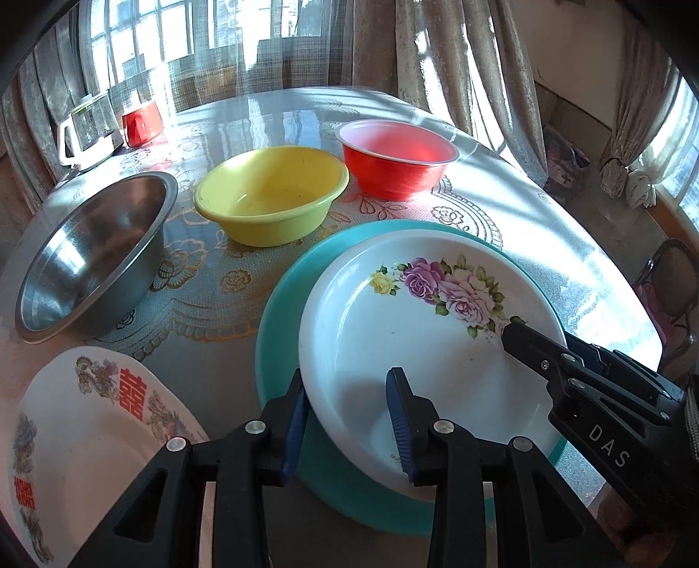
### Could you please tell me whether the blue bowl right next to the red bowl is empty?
The bowl next to the red one is actually yellow, not blue, and it looks empty.

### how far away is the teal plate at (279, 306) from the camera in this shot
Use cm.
14 cm

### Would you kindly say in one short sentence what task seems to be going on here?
Grippers seem to be stacking or moving dishes on a table.

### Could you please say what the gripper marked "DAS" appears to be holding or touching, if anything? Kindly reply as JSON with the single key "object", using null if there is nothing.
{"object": "rim of the white dish with rose decorations"}

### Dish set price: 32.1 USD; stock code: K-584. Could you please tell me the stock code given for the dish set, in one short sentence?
The stock code for the dish set is K-584.

